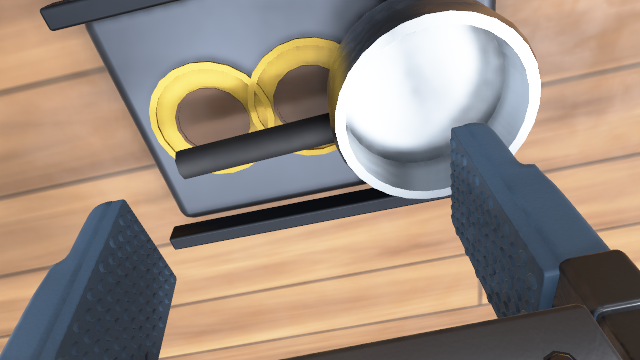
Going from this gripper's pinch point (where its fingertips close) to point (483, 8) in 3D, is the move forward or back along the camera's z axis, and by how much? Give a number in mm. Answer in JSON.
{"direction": "forward", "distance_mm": 62}

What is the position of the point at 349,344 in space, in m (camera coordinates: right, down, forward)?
(0.033, 0.185, 0.471)

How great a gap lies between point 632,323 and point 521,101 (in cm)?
17.9

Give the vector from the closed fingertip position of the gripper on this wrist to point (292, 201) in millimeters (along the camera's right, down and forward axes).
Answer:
(-17, 9, 223)

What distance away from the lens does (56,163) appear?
32.4cm

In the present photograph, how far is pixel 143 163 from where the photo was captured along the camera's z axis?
327 millimetres

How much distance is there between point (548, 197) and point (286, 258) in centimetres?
32.1

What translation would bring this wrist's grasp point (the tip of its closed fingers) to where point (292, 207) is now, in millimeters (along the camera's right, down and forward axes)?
(-14, 11, 177)

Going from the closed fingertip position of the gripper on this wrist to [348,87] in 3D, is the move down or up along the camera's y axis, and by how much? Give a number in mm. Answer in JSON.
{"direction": "up", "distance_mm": 55}

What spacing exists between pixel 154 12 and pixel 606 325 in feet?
0.817

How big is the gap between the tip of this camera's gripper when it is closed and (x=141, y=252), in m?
0.048

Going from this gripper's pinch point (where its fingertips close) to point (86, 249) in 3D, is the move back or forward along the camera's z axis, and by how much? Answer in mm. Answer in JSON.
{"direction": "back", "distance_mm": 25}

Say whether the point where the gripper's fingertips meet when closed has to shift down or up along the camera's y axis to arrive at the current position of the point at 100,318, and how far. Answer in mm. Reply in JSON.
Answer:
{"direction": "down", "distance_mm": 23}

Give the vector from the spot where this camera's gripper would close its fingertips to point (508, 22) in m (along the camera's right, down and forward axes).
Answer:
(0.094, -0.083, 0.064)

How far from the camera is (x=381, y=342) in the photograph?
0.064 m

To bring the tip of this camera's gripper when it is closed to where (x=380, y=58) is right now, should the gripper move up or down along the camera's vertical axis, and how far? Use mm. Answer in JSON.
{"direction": "up", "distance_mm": 76}

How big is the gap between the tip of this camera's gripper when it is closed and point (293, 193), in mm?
182

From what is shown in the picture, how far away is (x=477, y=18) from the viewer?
0.190 m

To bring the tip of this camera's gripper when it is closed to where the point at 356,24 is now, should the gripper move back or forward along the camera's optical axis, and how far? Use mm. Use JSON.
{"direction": "forward", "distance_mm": 94}

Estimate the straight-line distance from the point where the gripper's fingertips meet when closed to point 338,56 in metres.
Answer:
0.122
